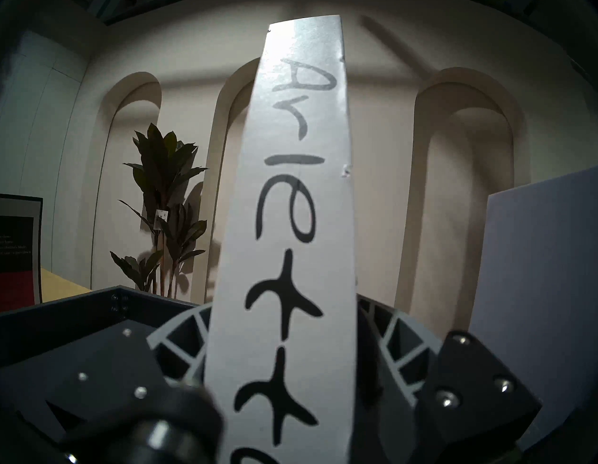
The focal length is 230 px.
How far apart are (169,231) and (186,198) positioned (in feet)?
0.847

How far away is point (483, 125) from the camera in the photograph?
1.393 meters

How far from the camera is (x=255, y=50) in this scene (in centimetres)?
146.8

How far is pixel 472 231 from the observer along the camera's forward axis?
1.399 metres

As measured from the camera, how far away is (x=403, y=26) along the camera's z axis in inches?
51.47

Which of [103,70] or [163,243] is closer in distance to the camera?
[163,243]

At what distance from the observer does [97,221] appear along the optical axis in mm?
1876

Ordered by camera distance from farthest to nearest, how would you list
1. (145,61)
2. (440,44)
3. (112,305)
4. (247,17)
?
(145,61)
(247,17)
(440,44)
(112,305)

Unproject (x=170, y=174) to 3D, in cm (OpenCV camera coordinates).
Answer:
(-78.5, -35.2, 134.1)

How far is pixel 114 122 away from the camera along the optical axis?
1882 millimetres

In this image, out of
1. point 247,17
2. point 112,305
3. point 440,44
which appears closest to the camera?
point 112,305

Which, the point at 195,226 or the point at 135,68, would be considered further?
the point at 135,68

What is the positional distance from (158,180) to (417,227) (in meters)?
1.632

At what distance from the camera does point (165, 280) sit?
151.2cm

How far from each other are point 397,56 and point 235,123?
47.59 inches

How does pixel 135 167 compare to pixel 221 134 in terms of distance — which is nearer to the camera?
pixel 135 167

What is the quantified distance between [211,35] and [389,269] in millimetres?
2114

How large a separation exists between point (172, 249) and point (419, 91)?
6.077 feet

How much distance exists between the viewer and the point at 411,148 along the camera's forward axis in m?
1.293

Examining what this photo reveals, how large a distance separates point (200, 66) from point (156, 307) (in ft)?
6.129

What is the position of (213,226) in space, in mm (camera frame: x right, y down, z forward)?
(-639, -37, 1690)

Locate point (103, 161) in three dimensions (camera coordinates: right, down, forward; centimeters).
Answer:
(-182.9, -66.2, 188.2)

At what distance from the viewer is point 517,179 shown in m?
1.304
